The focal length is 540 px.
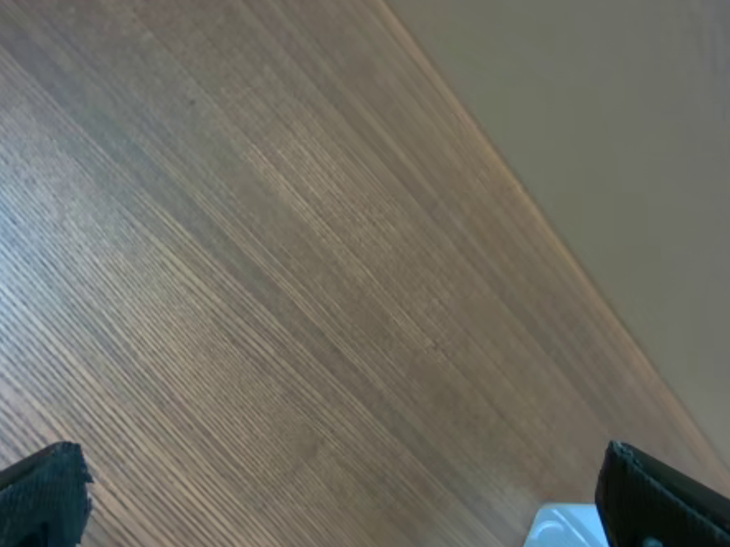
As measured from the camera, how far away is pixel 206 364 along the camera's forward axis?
27.0cm

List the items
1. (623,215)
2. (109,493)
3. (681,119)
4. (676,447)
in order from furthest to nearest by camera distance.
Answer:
(676,447) > (623,215) > (681,119) > (109,493)

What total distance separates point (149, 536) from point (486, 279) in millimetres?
279

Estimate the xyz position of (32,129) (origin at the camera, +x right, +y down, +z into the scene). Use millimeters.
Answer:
(-164, -71, 257)

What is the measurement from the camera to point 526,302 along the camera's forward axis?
424mm

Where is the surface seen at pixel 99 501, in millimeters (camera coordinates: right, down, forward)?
(-116, 100, 227)

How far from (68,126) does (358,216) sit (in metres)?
0.175

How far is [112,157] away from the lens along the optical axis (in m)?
0.275

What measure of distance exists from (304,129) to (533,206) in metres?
0.219

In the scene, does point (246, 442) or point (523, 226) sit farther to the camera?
point (523, 226)

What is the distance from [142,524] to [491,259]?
295mm

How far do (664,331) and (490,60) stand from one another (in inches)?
10.92

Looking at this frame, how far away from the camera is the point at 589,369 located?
44.2 cm

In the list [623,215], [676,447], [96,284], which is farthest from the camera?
[676,447]

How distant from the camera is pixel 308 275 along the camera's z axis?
12.62 inches

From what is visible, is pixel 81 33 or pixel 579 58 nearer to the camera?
pixel 81 33

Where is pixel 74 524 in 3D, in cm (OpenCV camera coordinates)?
(-5.0, 4.3, 8.9)

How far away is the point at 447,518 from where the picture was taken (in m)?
0.323

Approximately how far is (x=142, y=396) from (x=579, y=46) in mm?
360

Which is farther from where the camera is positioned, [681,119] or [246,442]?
[681,119]

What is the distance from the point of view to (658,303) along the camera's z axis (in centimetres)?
46.0

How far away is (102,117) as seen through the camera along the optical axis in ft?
0.914

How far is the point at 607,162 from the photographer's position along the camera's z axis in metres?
0.414
